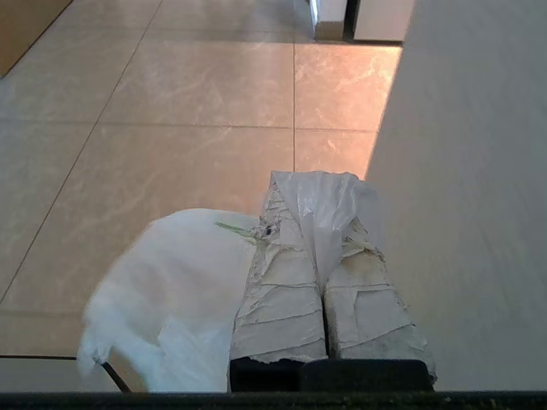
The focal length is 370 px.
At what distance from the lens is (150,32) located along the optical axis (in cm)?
153.6

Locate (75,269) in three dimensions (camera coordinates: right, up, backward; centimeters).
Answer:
(-44.5, -14.5, -82.7)

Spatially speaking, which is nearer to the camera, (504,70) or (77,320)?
(504,70)

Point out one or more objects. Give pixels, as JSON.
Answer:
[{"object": "trash bag", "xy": [178, 285]}]

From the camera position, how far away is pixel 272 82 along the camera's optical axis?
1313mm

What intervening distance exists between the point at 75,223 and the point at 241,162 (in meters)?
0.455

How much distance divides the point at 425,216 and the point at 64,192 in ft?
3.215

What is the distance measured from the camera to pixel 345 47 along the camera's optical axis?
58.12 inches

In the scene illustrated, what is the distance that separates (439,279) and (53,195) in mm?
1011

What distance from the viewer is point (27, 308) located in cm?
76.6

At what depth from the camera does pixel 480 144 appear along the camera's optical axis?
17.5 centimetres

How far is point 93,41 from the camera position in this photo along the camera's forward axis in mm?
1479

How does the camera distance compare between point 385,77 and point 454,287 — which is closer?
point 454,287

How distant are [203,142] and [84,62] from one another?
66.2 centimetres

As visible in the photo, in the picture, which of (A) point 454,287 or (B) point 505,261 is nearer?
(B) point 505,261

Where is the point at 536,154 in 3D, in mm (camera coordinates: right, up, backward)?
(98, 19, -136)

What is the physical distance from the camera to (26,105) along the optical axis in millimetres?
1208

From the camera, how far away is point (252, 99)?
1.246 metres
